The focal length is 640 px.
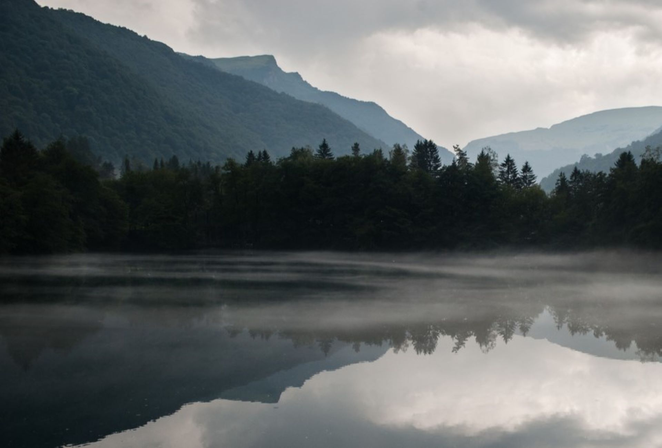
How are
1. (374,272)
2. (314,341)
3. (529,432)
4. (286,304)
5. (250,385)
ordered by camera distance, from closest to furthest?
(529,432), (250,385), (314,341), (286,304), (374,272)

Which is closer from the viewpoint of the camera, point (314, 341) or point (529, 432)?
point (529, 432)

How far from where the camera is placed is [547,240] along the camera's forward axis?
73.8 m

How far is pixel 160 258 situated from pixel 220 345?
1910 inches

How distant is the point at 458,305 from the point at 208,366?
15.5 meters

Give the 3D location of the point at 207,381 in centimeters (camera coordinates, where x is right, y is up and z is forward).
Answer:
(-295, -377, 1541)

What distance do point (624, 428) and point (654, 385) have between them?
410cm

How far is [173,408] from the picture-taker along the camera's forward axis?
13.3 meters

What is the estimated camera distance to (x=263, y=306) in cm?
2838

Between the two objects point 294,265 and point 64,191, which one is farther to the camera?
point 64,191

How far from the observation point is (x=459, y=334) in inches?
884

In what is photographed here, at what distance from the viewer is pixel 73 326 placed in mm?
22031

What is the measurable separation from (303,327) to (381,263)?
3765 cm

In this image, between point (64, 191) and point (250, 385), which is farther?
point (64, 191)

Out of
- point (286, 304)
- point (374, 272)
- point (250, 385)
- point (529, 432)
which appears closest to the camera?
point (529, 432)

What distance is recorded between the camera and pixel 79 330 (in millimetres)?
21453

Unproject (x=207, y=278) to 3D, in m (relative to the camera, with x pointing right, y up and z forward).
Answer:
(-7.94, -3.53, 41.34)

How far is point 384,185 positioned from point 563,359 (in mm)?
60939

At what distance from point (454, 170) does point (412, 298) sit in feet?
156

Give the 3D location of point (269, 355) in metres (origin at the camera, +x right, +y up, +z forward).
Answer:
(-1.77, -3.79, 18.58)

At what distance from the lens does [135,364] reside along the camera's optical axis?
1688cm

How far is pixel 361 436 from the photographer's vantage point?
12055 millimetres

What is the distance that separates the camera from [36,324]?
22.2 m
